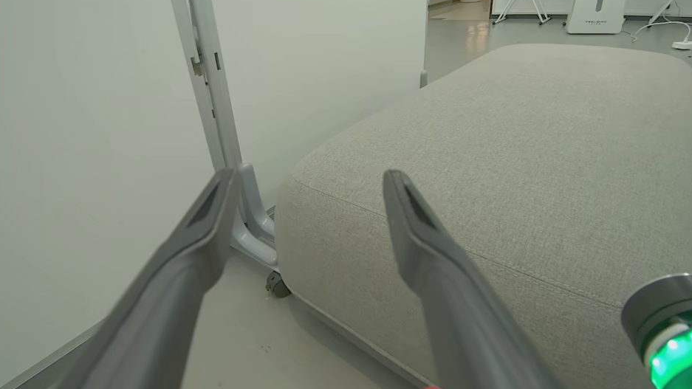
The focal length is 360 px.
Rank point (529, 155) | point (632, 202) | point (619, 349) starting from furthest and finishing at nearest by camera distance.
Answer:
point (529, 155), point (632, 202), point (619, 349)

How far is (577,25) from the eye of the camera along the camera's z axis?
8.333ft

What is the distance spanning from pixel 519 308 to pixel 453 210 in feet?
0.40

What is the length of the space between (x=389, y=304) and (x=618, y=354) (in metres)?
0.23

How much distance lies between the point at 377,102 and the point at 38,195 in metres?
0.95

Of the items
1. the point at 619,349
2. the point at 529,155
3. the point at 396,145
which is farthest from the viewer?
the point at 396,145

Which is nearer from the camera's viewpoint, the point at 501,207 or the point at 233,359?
the point at 501,207

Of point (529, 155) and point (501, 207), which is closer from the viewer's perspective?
point (501, 207)

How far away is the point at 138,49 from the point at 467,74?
0.70 metres

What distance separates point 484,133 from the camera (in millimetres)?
578

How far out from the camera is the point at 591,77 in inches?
30.23

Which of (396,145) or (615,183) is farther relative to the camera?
(396,145)

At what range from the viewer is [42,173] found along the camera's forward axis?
484 mm

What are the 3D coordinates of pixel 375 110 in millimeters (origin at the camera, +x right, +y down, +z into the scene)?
(97, -278, 1191)

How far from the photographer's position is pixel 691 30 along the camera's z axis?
2.38m

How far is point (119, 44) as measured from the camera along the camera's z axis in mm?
519

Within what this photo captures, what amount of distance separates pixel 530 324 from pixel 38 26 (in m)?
0.70

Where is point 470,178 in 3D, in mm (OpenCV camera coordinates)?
(158, -21, 483)

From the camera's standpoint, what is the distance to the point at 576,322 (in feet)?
1.19

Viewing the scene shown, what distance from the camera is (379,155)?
1.823 ft

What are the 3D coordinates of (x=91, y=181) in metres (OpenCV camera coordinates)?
(-0.417, -0.018, 0.547)

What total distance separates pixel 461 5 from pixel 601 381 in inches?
197.40

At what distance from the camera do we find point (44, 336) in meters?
0.56
